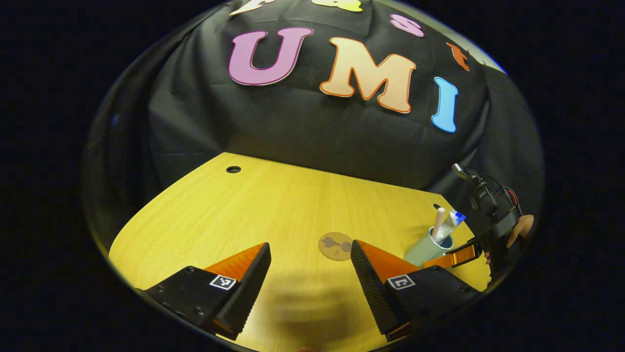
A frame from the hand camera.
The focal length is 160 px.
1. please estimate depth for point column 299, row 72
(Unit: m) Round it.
0.40 m.
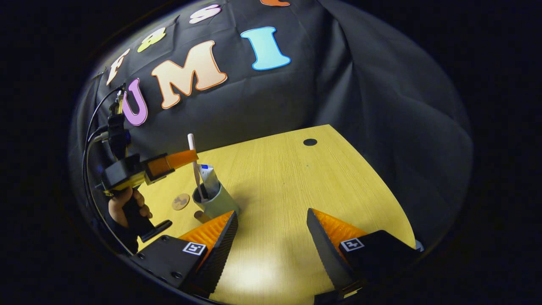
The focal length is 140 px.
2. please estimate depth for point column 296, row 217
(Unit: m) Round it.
0.26 m.
